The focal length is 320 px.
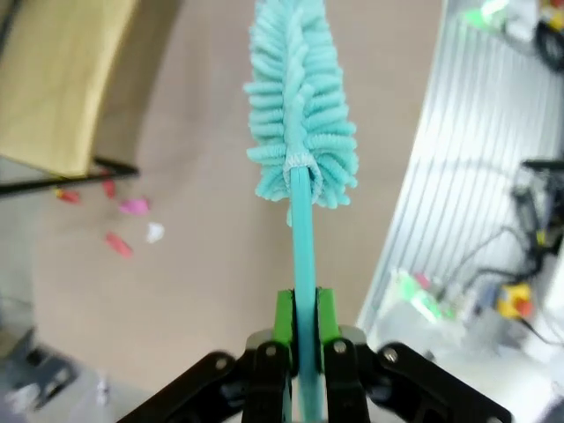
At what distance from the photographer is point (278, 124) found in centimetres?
16.0

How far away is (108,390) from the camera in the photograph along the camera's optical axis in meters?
1.474

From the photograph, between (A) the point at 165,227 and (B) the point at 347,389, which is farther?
(A) the point at 165,227

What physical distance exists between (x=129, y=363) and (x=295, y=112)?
55.6cm

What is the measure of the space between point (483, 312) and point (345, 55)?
0.649 m

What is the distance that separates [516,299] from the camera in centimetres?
59.7

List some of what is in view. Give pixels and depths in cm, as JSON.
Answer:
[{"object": "duster", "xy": [301, 115], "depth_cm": 15.3}]

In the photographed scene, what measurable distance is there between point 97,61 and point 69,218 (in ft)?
0.987

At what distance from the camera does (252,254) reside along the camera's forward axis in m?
0.475

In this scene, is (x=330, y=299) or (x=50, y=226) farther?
(x=50, y=226)

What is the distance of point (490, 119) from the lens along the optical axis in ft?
1.935

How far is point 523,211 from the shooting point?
23.69 inches

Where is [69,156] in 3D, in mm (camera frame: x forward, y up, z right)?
(285, 66, -232)

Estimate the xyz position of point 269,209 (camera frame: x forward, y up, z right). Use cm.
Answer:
(46.5, 1.2, -2.3)

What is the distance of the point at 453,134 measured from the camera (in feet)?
1.948

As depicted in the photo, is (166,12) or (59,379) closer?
(166,12)

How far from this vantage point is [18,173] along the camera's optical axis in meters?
1.250

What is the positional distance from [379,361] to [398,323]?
563 millimetres
